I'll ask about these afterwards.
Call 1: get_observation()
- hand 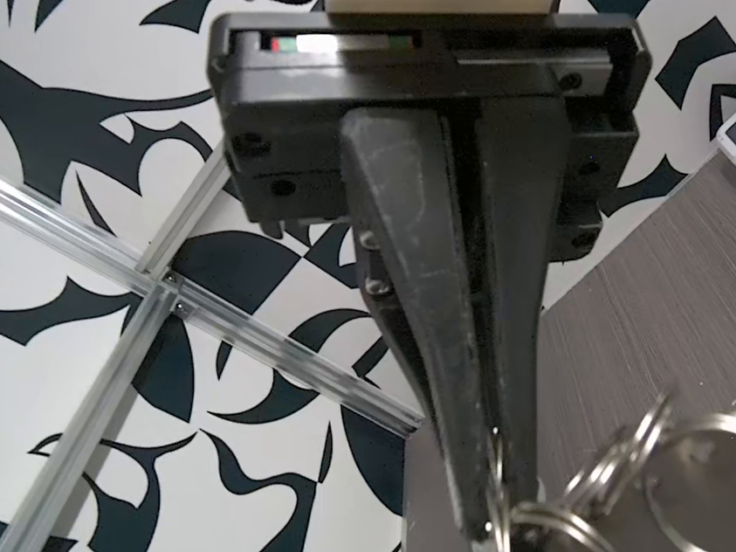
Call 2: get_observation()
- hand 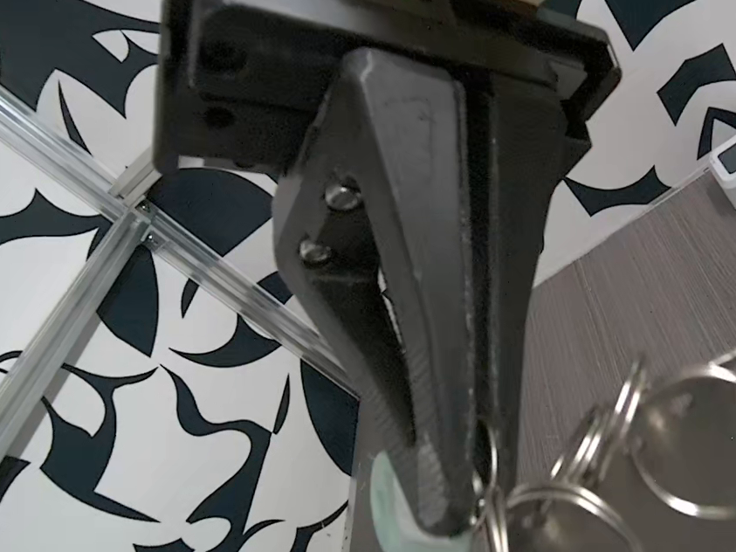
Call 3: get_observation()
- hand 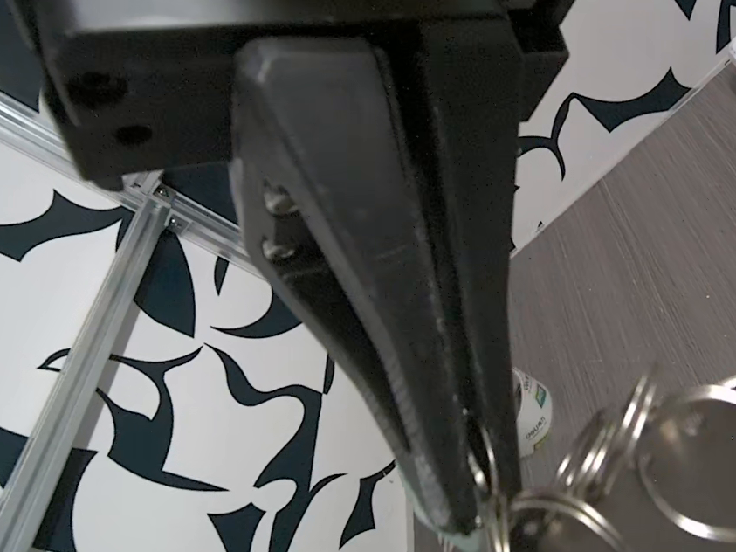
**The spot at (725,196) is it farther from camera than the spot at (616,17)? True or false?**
false

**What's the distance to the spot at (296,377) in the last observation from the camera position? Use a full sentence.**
The spot at (296,377) in the last observation sits 85.7cm from the camera.

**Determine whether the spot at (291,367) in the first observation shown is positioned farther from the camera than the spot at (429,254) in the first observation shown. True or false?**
true

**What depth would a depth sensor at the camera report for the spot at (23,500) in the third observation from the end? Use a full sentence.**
From where the picture was taken, the spot at (23,500) in the third observation from the end is about 65.0cm away.

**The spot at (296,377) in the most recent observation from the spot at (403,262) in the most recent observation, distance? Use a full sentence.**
The spot at (403,262) in the most recent observation lies at a distance from the spot at (296,377) in the most recent observation of about 77.8cm.

